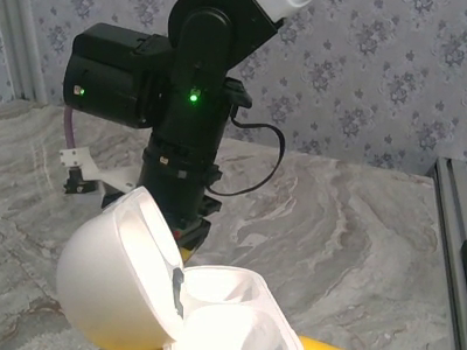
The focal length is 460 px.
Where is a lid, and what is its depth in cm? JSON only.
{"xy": [119, 270], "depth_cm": 6.0}
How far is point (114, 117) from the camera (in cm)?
35.4
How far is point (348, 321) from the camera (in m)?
0.42
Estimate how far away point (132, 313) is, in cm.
6.1
